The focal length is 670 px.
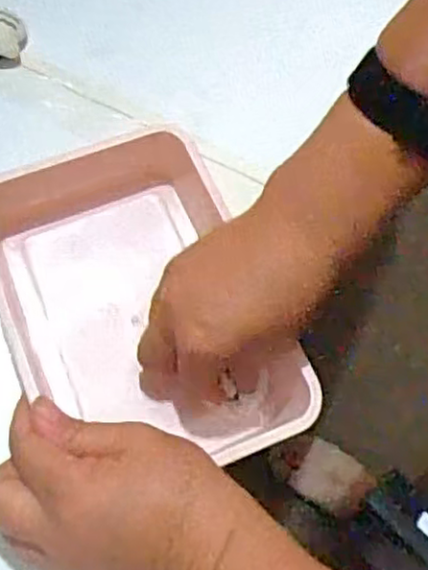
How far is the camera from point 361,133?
0.32 meters

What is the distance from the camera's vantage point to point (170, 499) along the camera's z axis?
319 mm

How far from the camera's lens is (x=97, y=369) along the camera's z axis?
0.43 meters

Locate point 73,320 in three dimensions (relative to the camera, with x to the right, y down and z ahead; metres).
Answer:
(-0.090, 0.021, 0.432)

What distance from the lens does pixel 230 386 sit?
404 millimetres

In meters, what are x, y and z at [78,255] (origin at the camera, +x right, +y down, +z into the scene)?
(-0.090, -0.020, 0.441)

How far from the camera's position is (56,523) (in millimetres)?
315

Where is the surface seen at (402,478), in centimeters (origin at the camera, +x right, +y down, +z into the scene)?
(8.4, 8.5, 32.9)

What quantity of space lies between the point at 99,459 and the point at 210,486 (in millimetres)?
52

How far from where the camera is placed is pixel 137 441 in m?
0.33

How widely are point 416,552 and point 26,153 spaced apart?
1.087ft

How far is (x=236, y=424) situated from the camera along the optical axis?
0.42 meters

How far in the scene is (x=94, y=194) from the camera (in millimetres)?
462

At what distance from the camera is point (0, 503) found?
33.3 cm
